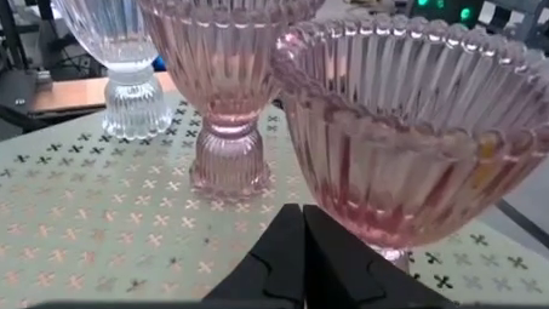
1. How far away does the pink cup located at column 227, row 41 sit from the point where this was shot?
12.8 cm
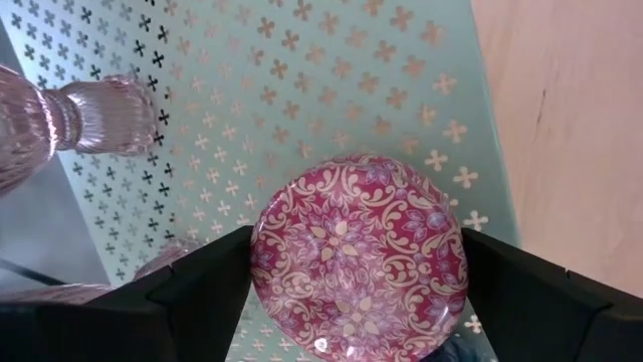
2. How far away does point column 189, row 95 sit from the point where this was shot?
14.9 cm
